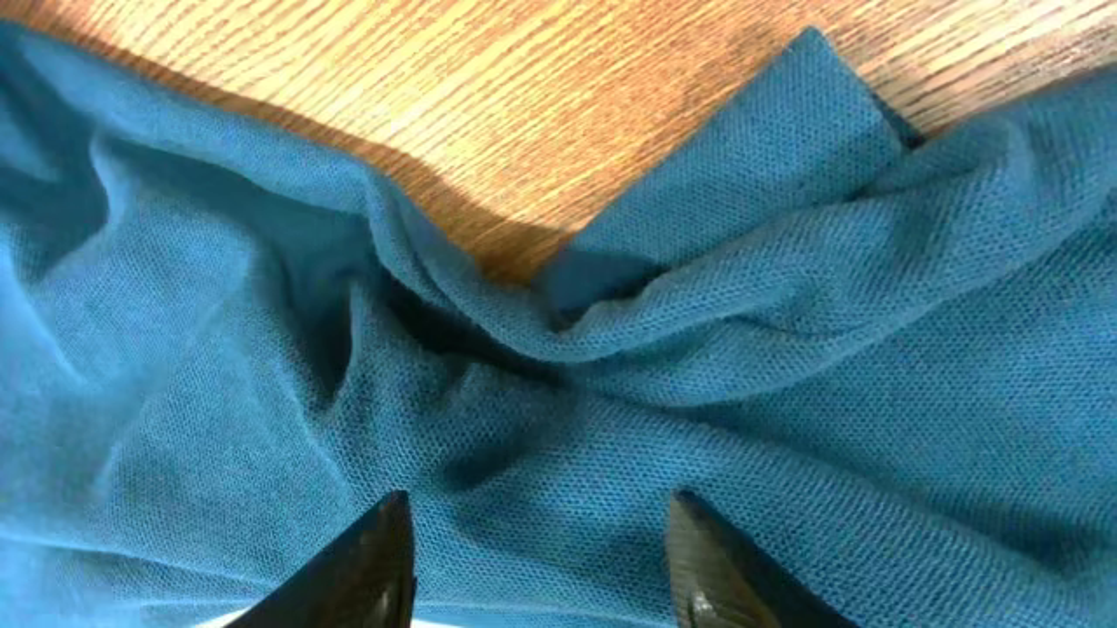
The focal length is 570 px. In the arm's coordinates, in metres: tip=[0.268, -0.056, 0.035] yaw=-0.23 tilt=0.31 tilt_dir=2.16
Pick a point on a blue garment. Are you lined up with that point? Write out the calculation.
Blue garment: pixel (808, 342)
Spot straight below the gripper: (564, 491)
Offset right in the image: about 0.042 m
Offset up in the image: about 0.028 m
Image right, in the arm's axes = (cos(yaw), sin(yaw)) = (cos(-0.23), sin(-0.23)) = (0.974, -0.228)
Image up, in the arm's axes = (-sin(yaw), cos(yaw)) = (0.228, 0.974)
Move = offset right * image right + offset up * image up = 0.042 * (0.974, -0.228) + 0.028 * (0.228, 0.974) = (0.047, 0.018) m
Goal = tip + move = (0.268, -0.056) + (0.047, 0.018) = (0.315, -0.038) m
Distance to move = sqrt(0.047^2 + 0.018^2) = 0.050 m
Lined up (within 0.02 m)? 0.050 >= 0.02, so no
